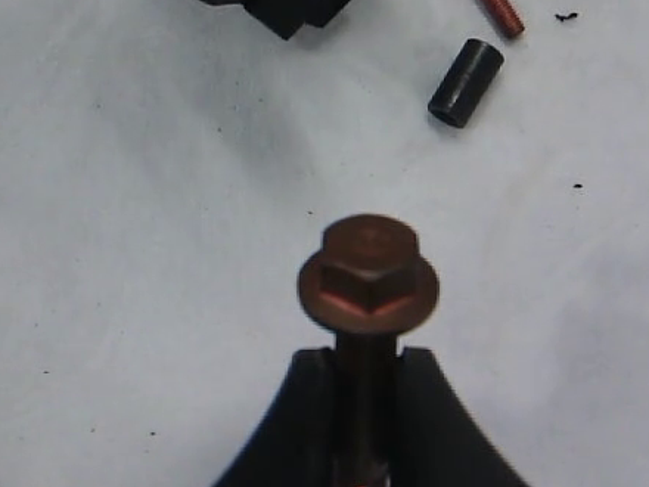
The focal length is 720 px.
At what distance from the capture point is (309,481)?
81 mm

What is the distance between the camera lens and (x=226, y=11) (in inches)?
11.90

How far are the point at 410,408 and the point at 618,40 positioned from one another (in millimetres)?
255

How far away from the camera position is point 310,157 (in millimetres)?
300

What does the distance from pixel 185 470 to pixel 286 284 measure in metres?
0.08

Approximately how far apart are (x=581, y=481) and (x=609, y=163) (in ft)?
0.42

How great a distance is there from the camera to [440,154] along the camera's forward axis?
0.978 feet

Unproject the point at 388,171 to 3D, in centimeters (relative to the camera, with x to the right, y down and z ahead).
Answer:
(2.7, -3.0, 29.9)

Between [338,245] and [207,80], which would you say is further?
[207,80]

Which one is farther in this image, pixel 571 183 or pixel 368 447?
pixel 571 183

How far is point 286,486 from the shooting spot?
3.18 inches

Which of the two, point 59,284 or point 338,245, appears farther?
point 59,284

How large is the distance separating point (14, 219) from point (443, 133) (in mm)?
179

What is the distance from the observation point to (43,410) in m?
0.30

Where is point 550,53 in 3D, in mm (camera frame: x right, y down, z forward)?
(96, -80, 297)

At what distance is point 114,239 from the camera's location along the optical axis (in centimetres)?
30.2

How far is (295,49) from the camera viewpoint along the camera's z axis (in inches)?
11.85

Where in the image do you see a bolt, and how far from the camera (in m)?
[368, 282], 0.090 m
